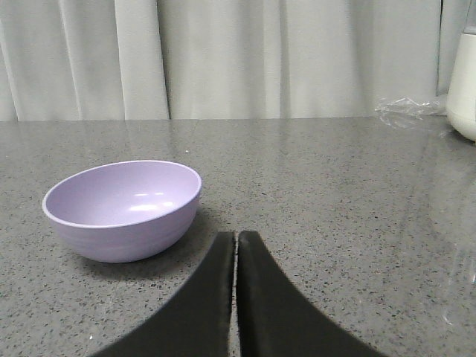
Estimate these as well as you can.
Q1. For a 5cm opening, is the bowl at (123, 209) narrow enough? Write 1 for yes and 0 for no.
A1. 0

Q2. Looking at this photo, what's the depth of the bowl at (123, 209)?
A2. 15in

